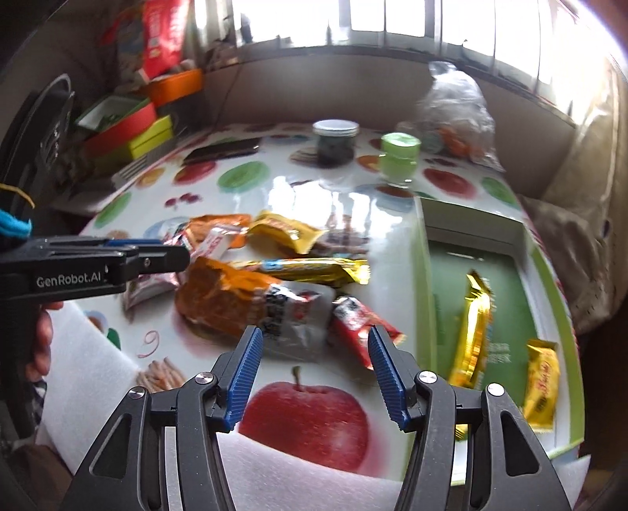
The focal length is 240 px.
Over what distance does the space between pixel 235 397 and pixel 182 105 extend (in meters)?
0.78

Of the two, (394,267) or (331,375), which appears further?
(394,267)

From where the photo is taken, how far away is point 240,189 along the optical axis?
1.047 feet

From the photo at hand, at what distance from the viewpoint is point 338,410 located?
134 mm

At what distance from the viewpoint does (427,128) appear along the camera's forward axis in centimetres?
39.9

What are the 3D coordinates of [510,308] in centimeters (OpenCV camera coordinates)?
(18.5, 3.8, 16.8)

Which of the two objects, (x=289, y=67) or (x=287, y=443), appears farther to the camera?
(x=289, y=67)

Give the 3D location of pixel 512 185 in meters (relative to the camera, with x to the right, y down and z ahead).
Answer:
(0.556, -0.228, 0.471)

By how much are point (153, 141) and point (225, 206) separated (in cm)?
41.1

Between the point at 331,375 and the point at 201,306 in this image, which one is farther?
the point at 201,306

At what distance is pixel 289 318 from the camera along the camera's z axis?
0.532 ft

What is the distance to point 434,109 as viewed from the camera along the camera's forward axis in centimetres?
35.3

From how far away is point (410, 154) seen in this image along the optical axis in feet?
0.92

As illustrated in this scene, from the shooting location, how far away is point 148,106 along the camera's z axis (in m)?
0.38

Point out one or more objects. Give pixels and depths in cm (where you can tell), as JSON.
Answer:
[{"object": "green-edged cardboard tray", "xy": [422, 267], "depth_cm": 17.8}, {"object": "green box", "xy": [557, 315]}]

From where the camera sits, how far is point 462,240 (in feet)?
0.75

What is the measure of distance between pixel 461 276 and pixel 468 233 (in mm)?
70

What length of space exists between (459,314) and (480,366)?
59mm
